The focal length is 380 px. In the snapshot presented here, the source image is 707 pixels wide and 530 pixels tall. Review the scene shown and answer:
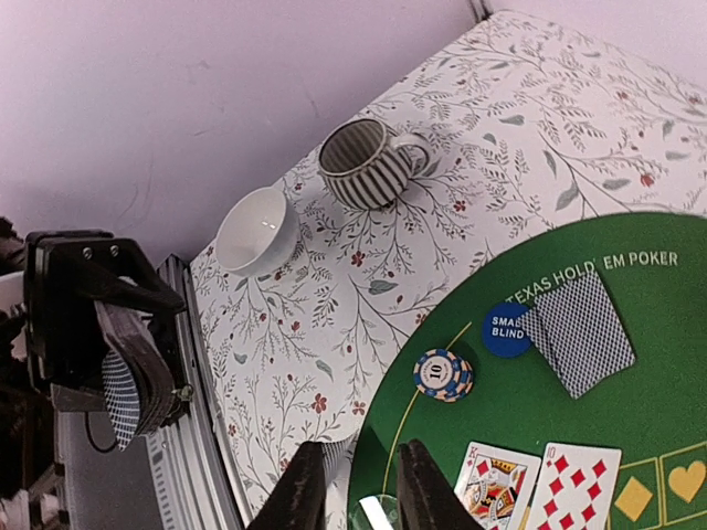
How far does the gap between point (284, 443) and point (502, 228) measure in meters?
0.310

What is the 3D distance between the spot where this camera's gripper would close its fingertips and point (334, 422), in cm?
27.2

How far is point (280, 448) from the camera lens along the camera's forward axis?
1.174 ft

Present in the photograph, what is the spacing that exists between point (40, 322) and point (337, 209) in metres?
0.368

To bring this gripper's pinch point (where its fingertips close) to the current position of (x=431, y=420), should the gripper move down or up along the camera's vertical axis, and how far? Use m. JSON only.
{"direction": "down", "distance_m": 0.081}

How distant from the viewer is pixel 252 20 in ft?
1.474

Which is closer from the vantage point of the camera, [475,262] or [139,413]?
[139,413]

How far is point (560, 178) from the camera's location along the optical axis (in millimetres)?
336

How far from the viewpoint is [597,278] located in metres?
0.269

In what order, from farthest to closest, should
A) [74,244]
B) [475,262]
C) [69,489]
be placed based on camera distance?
1. [69,489]
2. [475,262]
3. [74,244]

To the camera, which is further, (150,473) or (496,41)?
(496,41)

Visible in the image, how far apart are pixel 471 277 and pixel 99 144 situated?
54.9 centimetres

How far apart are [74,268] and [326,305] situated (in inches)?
11.27

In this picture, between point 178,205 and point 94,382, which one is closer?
point 94,382

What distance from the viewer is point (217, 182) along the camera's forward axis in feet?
1.973

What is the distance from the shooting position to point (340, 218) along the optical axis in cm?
46.6

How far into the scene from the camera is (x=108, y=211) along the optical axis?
54.0 centimetres

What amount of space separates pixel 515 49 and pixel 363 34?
23.8 centimetres

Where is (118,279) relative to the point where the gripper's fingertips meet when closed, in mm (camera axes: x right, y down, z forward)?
(-119, -44, 68)

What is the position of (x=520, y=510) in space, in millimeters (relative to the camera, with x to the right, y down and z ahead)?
(125, 188, 224)

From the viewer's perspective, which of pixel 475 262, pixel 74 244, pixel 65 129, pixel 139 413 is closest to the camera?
pixel 139 413

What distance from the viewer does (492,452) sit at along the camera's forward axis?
258 millimetres

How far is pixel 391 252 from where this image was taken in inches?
15.83

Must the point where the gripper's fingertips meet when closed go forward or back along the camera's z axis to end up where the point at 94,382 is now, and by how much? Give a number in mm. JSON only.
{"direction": "forward", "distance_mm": 77}

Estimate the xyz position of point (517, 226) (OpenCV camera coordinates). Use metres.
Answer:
(0.156, -0.035, 0.340)

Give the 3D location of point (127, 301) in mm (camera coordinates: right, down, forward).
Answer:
(-111, 19, 159)

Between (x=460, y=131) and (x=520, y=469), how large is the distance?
1.221 ft
